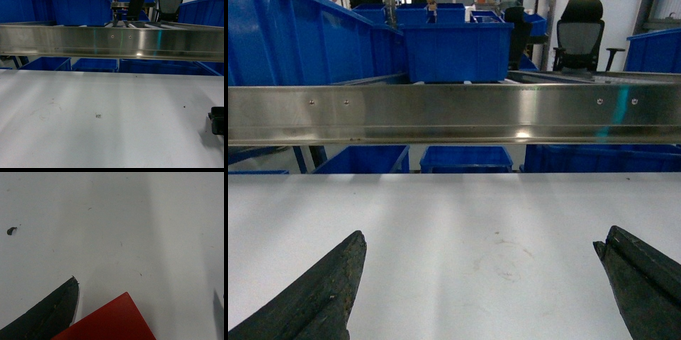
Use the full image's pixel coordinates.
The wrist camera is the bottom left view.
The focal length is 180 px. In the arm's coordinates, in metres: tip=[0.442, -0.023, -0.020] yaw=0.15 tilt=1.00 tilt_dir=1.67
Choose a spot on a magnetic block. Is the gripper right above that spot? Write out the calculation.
Magnetic block: pixel (109, 326)
Going straight down, the gripper lands at: (149, 289)
Error right in the picture ≈ -0.022 m
Error up in the picture ≈ -0.023 m
Picture right, in the arm's axes = (cos(yaw), sin(yaw)) = (cos(0.15), sin(0.15)) = (0.989, 0.149)
Picture up, in the arm's axes = (-sin(yaw), cos(yaw)) = (-0.149, 0.989)
Move = error right × picture right + error up × picture up = -0.022 × (0.989, 0.149) + (-0.023) × (-0.149, 0.989) = (-0.018, -0.026) m
Target = tip + move = (0.442, -0.023) + (-0.018, -0.026) = (0.424, -0.049) m
Length of the move = √((-0.018)² + (-0.026)²) = 0.032 m
Lined up (within 0.02 m)? 0.032 ≥ 0.02, so no
